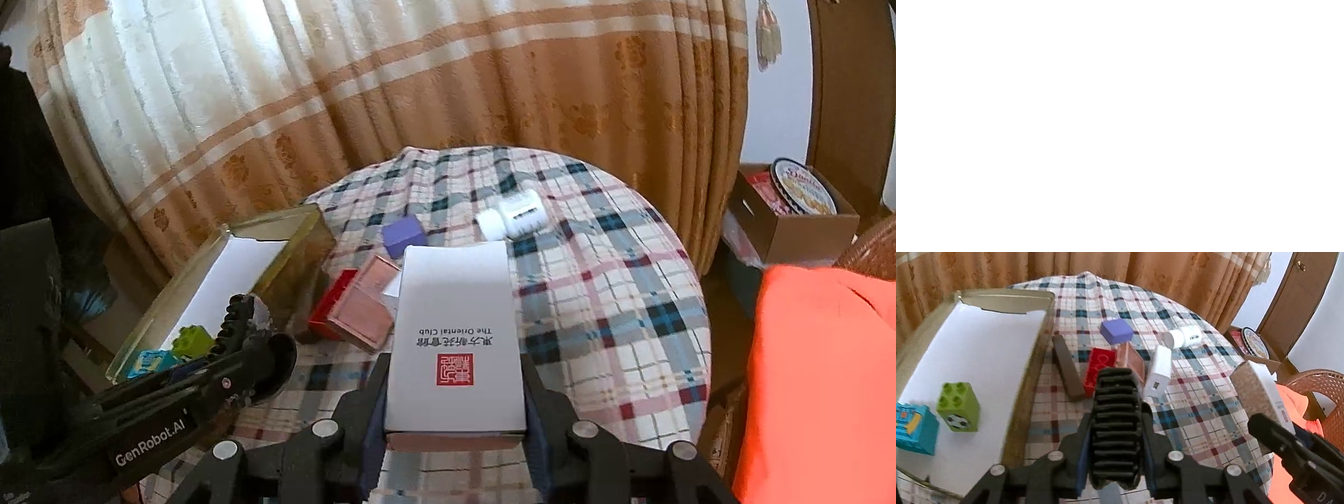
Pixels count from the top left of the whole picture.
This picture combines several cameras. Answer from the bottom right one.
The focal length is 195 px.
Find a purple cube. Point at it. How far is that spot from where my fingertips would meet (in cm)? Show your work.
Where the fingertips would meet: pixel (1115, 421), depth ~ 13.1 cm
Purple cube: pixel (1116, 331), depth ~ 27.8 cm
Ahead = object depth - fingertip depth = 27.8 - 13.1 = 14.7 cm
Right of the fingertips ~ 0.2 cm
Down from the fingertips ~ -9.1 cm
Straight-line distance = sqrt(ahead**2 + right**2 + down**2) = sqrt(14.7**2 + 0.2**2 + (-9.1)**2) = 17.3 cm
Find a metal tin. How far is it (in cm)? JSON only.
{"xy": [1044, 318], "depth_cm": 21.4}
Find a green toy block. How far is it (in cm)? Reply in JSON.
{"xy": [957, 407], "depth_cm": 12.0}
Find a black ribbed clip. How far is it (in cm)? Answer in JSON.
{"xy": [1116, 426], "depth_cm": 9.5}
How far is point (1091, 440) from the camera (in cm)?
9.7
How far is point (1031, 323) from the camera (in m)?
0.27
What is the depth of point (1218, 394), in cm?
24.3
